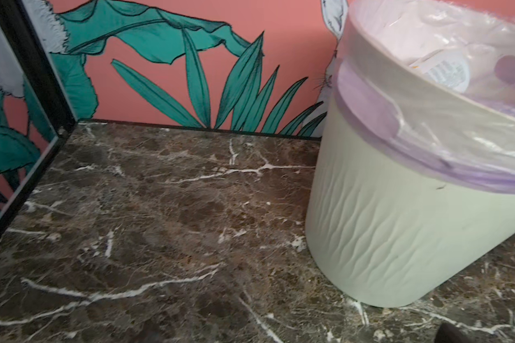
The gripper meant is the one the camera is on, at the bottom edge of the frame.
Sideways distance, fingertips to the white label (centimetres)? Just the number. Positive means right.
Answer:
+20.8
If I'm looking through this camera, how far away is the white label (centimetres)? Just the number.
Answer:
37.6
